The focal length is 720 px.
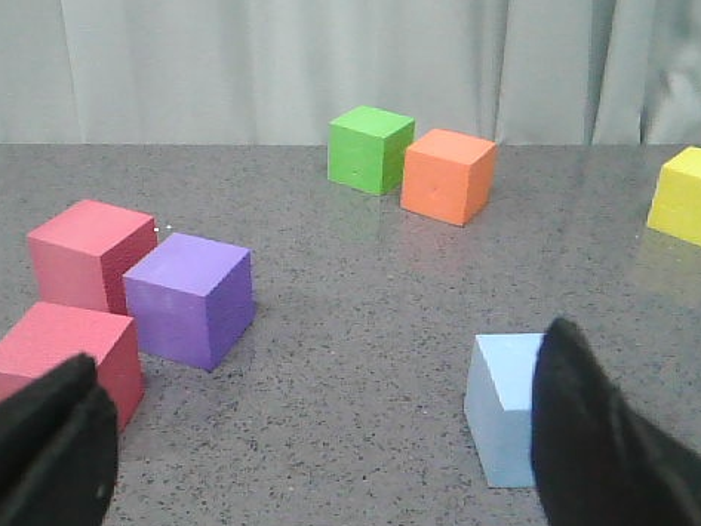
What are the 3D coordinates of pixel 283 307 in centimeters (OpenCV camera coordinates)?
(-4.9, 3.3, 53.2)

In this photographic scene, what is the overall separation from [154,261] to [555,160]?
0.463 metres

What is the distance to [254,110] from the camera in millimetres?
761

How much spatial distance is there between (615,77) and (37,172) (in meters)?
0.593

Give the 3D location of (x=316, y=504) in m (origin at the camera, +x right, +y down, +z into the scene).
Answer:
(-0.018, 0.127, 0.387)

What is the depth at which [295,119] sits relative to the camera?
0.769m

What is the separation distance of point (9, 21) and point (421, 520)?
0.604m

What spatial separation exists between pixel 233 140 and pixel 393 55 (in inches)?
7.53

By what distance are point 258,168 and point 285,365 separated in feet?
0.994

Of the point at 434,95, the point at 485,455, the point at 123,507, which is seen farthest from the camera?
the point at 434,95

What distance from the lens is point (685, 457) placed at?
8.2 centimetres

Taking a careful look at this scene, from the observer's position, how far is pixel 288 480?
40.0 centimetres

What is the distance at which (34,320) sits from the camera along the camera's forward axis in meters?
0.412

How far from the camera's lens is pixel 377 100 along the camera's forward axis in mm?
762

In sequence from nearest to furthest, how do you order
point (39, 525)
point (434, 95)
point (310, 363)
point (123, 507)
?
point (39, 525) < point (123, 507) < point (310, 363) < point (434, 95)

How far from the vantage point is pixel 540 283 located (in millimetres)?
570

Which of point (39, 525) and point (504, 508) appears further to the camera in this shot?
point (504, 508)

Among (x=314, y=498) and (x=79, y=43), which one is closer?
(x=314, y=498)

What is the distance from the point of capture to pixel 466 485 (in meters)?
0.401

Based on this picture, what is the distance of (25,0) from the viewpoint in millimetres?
686

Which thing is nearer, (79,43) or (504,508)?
(504,508)

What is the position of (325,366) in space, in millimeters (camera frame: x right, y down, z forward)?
(-17, 68, 479)

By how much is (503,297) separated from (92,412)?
0.480 m
